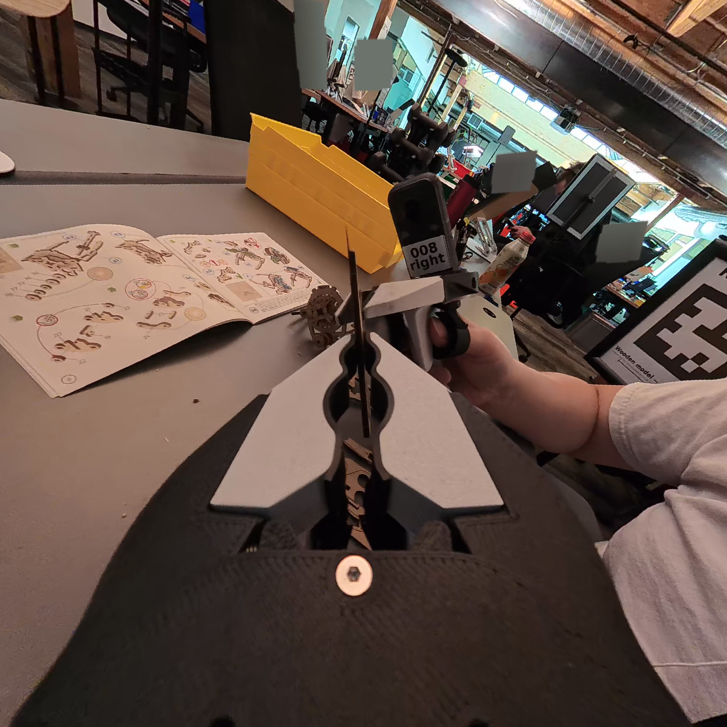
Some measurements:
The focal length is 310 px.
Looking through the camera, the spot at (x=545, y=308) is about 2059 mm away.
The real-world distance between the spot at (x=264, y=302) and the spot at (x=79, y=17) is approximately 5412 mm.
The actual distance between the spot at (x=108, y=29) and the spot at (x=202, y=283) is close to 5491 mm.
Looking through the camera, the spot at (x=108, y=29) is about 3389 mm away.
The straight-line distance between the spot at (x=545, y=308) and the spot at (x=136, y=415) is 2353 mm.
